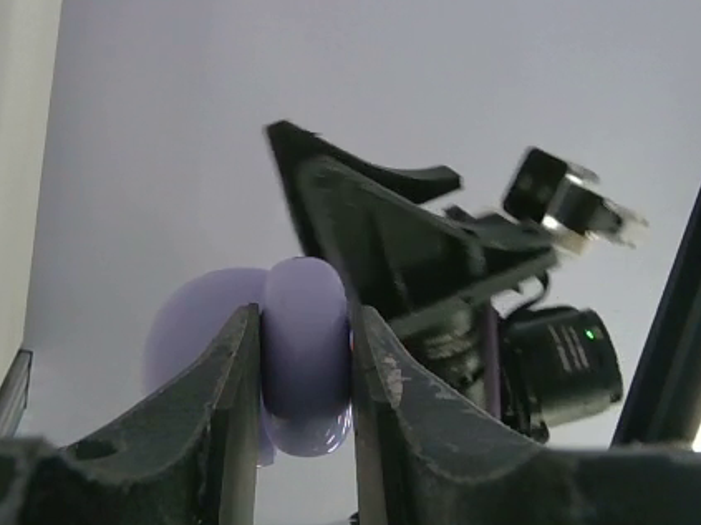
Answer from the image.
Depth of the spot at (191,130) from the viewer?
Options: 15.9 in | 56.4 in | 106.1 in | 30.0 in
30.0 in
What's the depth to the spot at (135,14)?
Options: 27.7 in | 45.6 in
27.7 in
Which is closer to the camera if you compare the spot at (280,340) and the spot at (675,298)?
Options: the spot at (675,298) | the spot at (280,340)
the spot at (280,340)
